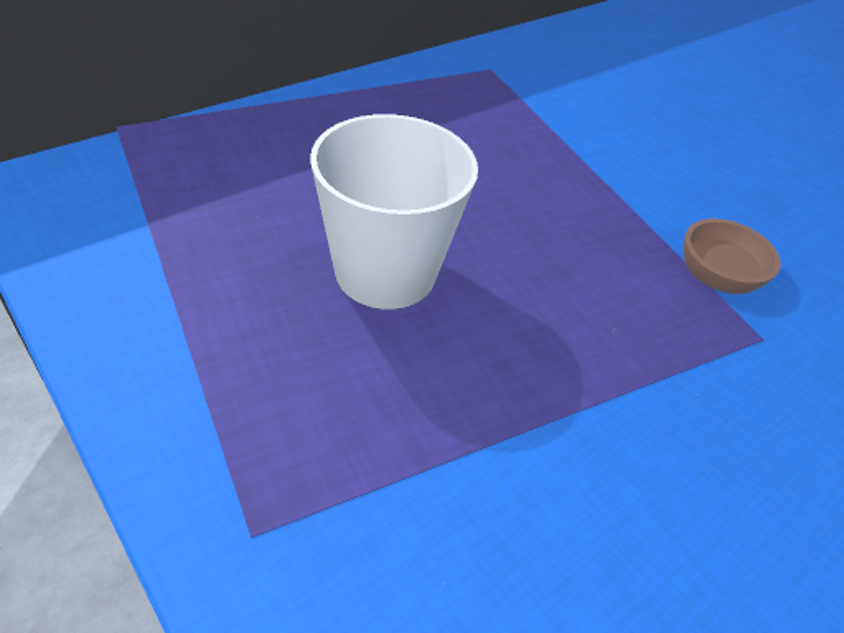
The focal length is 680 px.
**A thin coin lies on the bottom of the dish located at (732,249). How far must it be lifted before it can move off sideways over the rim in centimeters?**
1.1

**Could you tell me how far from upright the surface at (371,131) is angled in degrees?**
10

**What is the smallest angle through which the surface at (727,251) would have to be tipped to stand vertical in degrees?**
89

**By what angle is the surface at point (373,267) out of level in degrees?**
81

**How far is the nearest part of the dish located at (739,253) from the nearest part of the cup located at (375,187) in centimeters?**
15.5

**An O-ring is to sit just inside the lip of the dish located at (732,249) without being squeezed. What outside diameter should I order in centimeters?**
5.3

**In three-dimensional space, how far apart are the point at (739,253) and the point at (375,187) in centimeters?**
24.3

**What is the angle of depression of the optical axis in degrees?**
47

